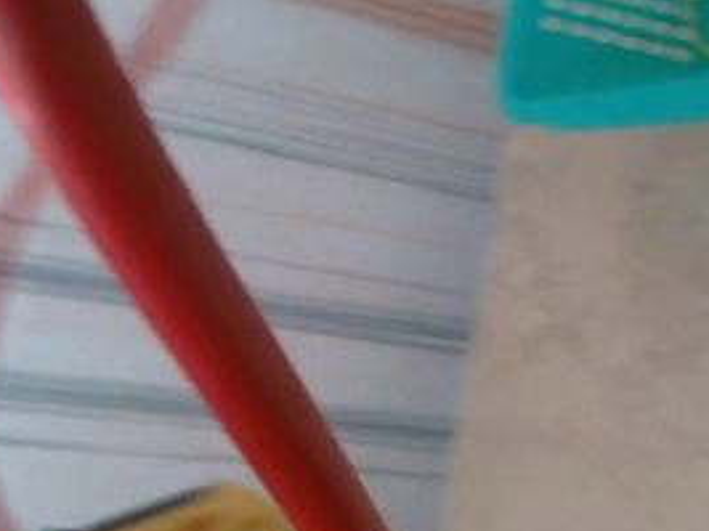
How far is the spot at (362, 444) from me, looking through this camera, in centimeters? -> 76 cm.
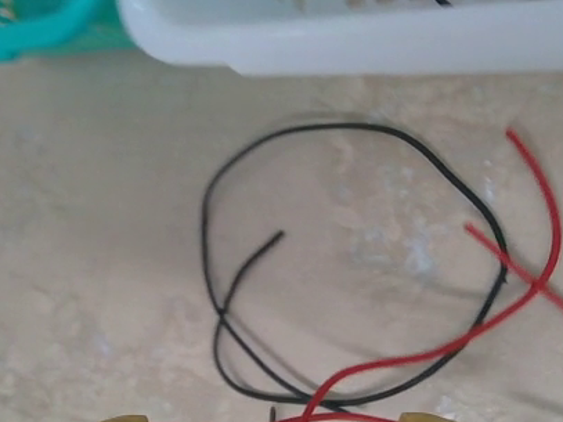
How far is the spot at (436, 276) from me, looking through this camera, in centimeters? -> 25 cm.
